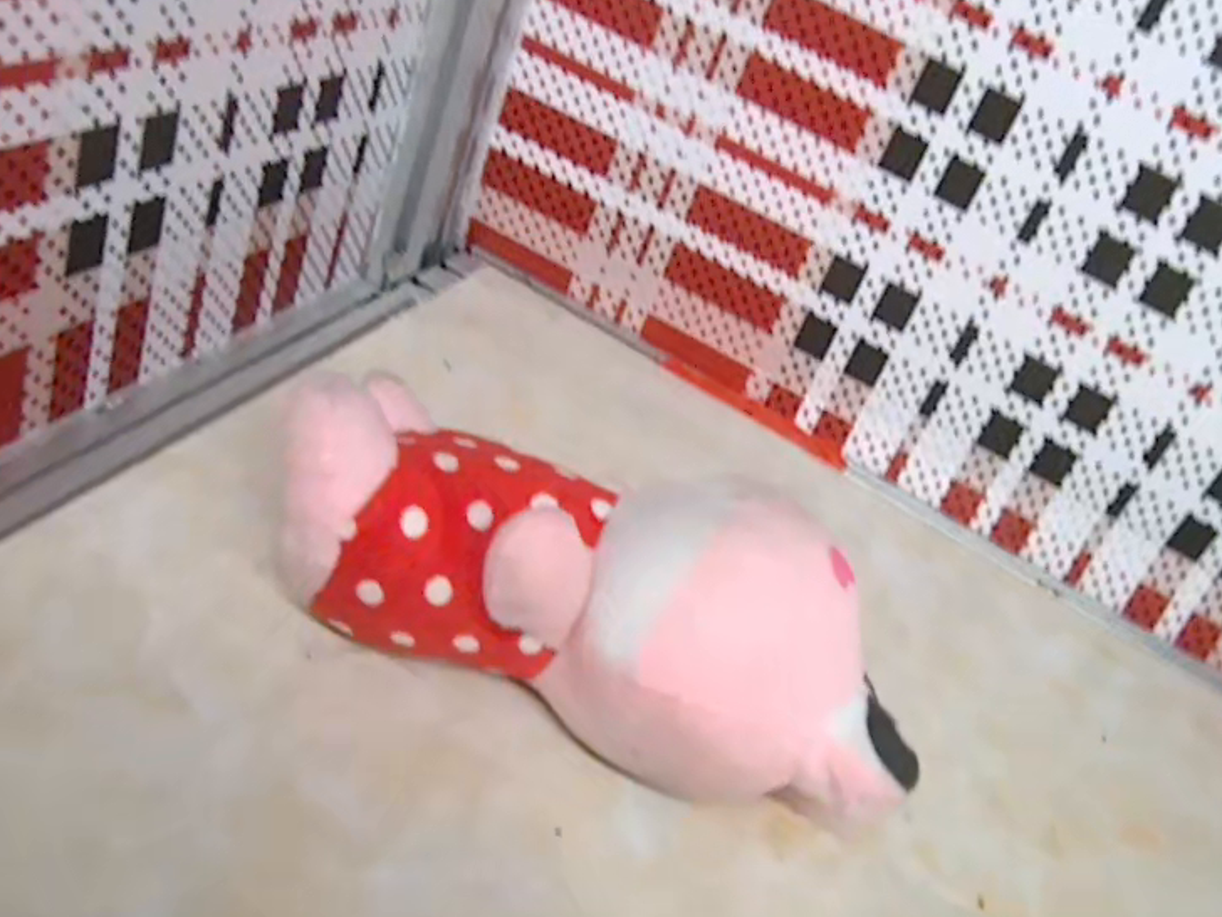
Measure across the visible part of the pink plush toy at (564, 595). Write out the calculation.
True size ≈ 17.3 cm
Edges: (285, 512), (869, 686)
Apparent size = sqrt((869 - 285)^2 + (686 - 512)^2) = 609 px
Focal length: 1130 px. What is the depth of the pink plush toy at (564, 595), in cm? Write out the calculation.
Depth = focal length * true size / apparent size = 1130 * 17.3 / 609 = 32.1 cm
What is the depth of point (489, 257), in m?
0.659
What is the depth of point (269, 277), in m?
0.552
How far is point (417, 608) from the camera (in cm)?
32.7
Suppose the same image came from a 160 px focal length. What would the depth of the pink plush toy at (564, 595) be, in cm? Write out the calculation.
Depth = focal length * true size / apparent size = 160 * 17.3 / 609 = 4.5 cm
